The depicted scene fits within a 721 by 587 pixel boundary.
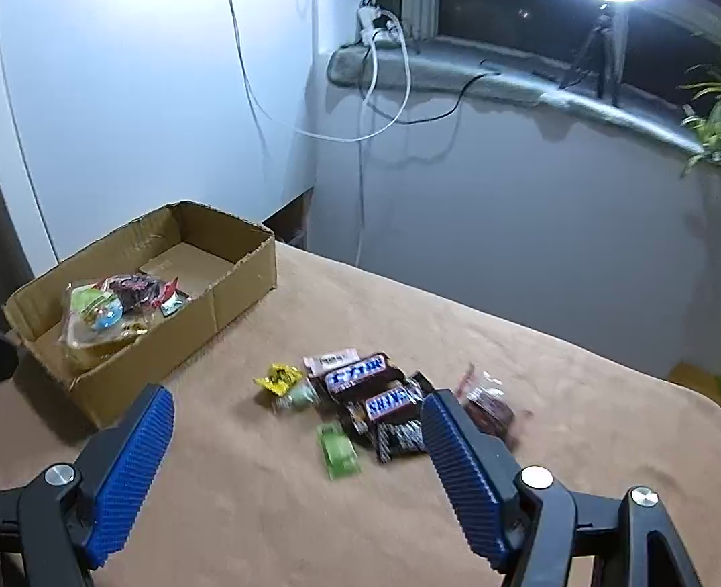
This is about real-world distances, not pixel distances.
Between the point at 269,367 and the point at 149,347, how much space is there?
10.7 centimetres

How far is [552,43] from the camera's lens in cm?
110.9

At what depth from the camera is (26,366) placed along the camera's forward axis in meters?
0.306

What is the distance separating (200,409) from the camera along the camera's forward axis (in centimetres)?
31.0

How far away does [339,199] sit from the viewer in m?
0.929

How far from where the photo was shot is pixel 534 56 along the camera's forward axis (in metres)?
1.160

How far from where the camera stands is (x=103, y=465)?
68mm

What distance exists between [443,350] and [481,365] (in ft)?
0.130

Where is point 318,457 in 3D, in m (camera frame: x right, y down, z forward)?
(-0.028, 0.123, 0.291)

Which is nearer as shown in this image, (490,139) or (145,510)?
(145,510)

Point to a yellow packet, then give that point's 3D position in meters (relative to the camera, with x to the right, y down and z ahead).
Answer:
(281, 379), at (-0.064, 0.071, 0.332)

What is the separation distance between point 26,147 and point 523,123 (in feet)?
2.470

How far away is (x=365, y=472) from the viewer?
0.284 metres

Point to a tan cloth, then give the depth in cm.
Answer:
(324, 567), 22.4 cm

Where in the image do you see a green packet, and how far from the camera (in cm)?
(339, 450), 29.3 cm

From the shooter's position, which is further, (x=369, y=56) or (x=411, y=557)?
(x=369, y=56)

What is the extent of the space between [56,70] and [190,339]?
1.107ft

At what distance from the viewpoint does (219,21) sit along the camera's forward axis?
0.499 metres

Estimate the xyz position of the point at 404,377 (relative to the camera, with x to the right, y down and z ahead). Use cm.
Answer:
(3.8, 6.9, 33.6)

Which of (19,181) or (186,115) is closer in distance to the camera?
(19,181)

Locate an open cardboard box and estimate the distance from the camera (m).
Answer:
[237, 278], 0.368 m
